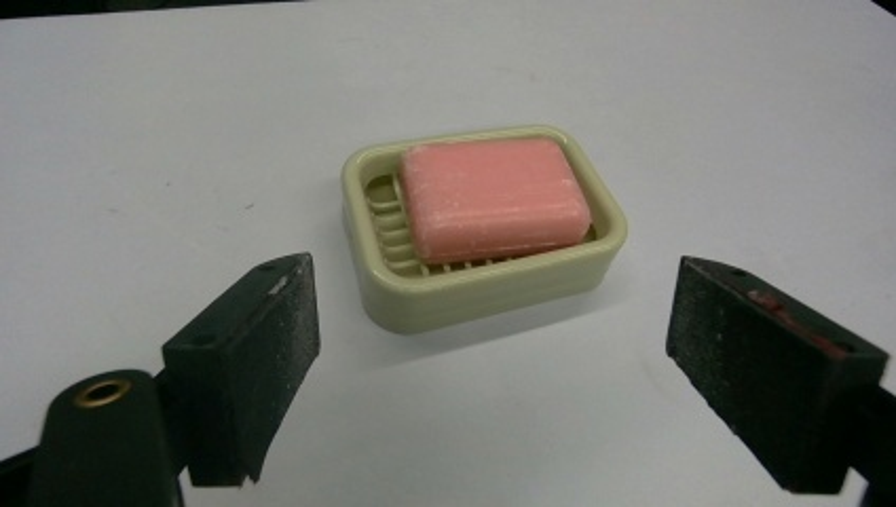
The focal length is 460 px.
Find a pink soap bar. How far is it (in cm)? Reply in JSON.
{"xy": [495, 205], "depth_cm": 18.9}
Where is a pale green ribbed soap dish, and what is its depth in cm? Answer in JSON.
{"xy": [419, 296], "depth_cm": 18.0}
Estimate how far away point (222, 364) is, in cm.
6.3
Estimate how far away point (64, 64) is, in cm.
27.0
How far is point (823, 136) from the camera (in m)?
0.321
